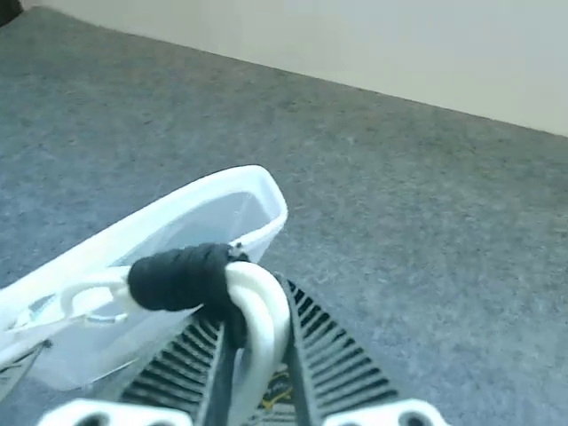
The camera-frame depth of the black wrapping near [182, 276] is 11.3 centimeters.
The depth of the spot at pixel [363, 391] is 8.3 centimeters.
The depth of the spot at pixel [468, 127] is 46.1 centimeters.
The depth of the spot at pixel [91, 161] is 45.0 centimeters.
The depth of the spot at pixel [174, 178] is 43.1 centimeters.
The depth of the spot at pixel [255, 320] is 10.7 centimeters.
